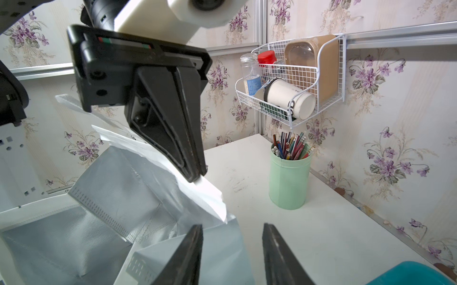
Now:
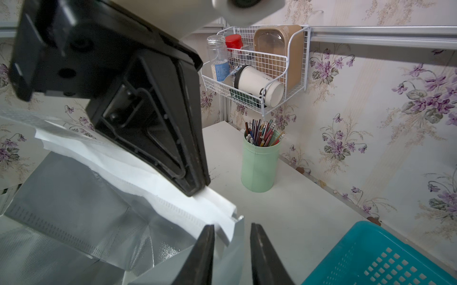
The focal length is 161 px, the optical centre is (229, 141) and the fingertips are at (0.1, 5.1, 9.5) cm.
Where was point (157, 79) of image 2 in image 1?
[154, 89]
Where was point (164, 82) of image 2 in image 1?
[160, 90]
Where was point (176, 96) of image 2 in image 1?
[171, 100]
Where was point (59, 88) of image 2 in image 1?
[102, 102]
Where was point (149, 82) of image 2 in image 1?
[148, 92]
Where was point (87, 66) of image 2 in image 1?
[111, 86]
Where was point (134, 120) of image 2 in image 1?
[151, 121]
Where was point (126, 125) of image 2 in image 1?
[147, 125]
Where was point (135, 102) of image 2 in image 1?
[148, 107]
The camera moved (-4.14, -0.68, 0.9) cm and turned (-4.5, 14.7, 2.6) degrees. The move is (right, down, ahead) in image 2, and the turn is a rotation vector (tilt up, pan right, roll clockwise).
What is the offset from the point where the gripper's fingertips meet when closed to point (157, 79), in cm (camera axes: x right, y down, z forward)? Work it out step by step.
In image 1: (154, 89)
Lens distortion: small
Corrected for the turn = (154, 89) rotated by (4.5, -14.7, -2.6) degrees = (88, 69)
Disparity in x = 88 − 157 = -69 px
Pixels from centre = 88 − 229 = -141 px
Depth = (focal length × move right − pixels from centre × move ahead) ÷ disparity = (161 × (-4.14) − (-141) × 0.9) ÷ (-69) = (-666.54 − (-126.9)) ÷ (-69) = -539.64 ÷ (-69) = 7.8 cm
Right of the camera ≈ -3.5 cm
Down from the camera ≈ -2.8 cm
From the fingertips = (right, down, depth) − fingertips = (-3.5, -2.8, 7.8) − (0.1, 5.1, 9.5) = (-3.6, -7.9, -1.7) cm
Would closing now pinch that exact spot? no
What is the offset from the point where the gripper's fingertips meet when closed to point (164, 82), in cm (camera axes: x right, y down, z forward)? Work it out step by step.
In image 1: (160, 90)
Lens distortion: small
Corrected for the turn = (160, 90) rotated by (4.5, -14.7, -2.6) degrees = (97, 70)
Disparity in x = 97 − 164 = -67 px
Pixels from centre = 97 − 229 = -132 px
Depth = (focal length × move right − pixels from centre × move ahead) ÷ disparity = (161 × (-4.14) − (-132) × 0.9) ÷ (-67) = (-666.54 − (-118.8)) ÷ (-67) = -547.74 ÷ (-67) = 8.2 cm
Right of the camera ≈ -3.3 cm
Down from the camera ≈ -2.8 cm
From the fingertips = (right, down, depth) − fingertips = (-3.3, -2.8, 8.2) − (0.1, 5.1, 9.5) = (-3.4, -7.9, -1.3) cm
Would closing now pinch that exact spot? no
